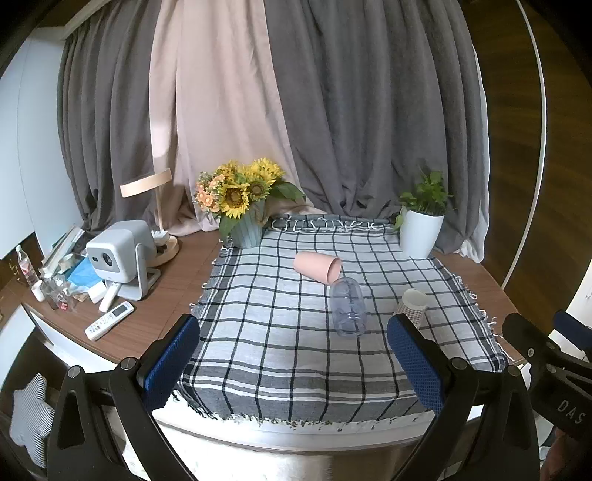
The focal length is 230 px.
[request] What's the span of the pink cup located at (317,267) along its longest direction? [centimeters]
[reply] 12.4 cm end to end.
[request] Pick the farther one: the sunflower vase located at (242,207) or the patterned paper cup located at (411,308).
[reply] The sunflower vase is deeper.
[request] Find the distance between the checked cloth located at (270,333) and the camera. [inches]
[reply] 17.2 in or so.
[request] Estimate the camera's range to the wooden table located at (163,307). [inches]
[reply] 19.6 in or so.
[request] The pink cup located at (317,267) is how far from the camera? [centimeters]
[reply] About 54.2 cm from the camera.
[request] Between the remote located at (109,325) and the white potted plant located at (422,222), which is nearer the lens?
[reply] The closer one is the remote.
